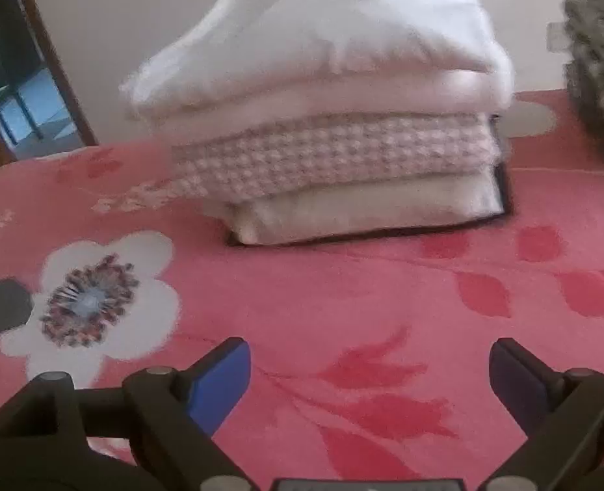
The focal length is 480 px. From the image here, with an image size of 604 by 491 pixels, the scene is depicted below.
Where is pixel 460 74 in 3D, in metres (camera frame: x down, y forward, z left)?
(-0.130, 0.338, -0.117)

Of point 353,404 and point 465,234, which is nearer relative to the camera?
point 353,404

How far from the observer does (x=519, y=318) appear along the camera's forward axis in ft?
1.148

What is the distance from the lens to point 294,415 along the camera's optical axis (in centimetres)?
34.6

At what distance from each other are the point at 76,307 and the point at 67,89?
152.5 cm

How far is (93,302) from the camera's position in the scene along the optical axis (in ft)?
1.671

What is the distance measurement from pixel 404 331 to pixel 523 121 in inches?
13.02

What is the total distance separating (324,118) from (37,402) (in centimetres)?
33.8

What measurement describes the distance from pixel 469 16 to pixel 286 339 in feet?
0.963

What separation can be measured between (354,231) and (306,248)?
54 millimetres

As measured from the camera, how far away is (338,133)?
385 millimetres

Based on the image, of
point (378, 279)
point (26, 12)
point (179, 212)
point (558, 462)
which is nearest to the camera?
point (558, 462)

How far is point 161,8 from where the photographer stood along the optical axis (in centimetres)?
136.6

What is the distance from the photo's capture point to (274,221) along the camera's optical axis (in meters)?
0.453

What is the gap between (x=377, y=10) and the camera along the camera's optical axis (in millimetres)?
316

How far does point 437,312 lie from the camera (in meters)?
0.380

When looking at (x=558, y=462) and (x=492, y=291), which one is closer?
(x=558, y=462)

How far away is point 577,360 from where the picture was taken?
0.998 feet

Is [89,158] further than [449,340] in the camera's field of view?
Yes

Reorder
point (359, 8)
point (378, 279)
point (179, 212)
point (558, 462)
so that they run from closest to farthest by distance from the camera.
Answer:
point (558, 462)
point (359, 8)
point (378, 279)
point (179, 212)

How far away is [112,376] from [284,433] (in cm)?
18.3

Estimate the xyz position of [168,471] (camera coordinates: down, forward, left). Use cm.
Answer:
(3.5, 6.9, 2.2)

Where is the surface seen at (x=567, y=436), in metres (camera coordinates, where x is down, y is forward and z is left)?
(0.031, 0.065, -0.041)
